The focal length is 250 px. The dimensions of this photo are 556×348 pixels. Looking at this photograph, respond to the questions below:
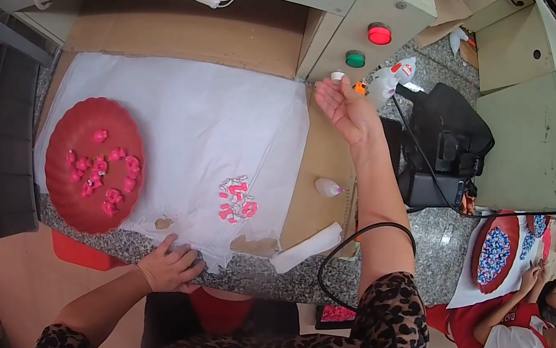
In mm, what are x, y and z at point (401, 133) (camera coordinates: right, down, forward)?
(257, -83, 469)

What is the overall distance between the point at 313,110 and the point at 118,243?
464 millimetres

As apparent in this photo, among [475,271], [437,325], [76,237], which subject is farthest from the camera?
[437,325]

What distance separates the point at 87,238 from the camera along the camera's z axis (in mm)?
412

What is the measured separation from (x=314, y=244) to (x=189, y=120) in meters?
0.315

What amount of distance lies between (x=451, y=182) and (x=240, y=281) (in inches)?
18.73

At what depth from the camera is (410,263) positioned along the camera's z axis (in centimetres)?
31.6

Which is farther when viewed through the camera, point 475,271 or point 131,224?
point 475,271

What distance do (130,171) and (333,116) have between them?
1.191 feet

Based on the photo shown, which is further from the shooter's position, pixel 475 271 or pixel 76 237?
pixel 475 271

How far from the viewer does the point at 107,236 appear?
41.5 centimetres

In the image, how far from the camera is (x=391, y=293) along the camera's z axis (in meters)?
0.280

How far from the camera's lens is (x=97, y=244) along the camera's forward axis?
41.4 cm

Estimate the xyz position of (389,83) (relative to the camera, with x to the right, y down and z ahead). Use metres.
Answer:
(0.203, -0.163, 0.402)

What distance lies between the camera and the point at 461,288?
1.633 ft

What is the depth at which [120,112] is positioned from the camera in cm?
39.3

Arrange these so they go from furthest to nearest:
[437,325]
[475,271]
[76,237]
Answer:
1. [437,325]
2. [475,271]
3. [76,237]

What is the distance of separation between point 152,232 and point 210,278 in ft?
0.460

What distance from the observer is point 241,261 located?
44.2 centimetres

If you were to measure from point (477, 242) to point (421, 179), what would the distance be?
0.305 m

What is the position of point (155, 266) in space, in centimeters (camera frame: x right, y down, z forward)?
(-21.8, 16.7, 38.8)

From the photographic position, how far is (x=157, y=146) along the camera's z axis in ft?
1.336
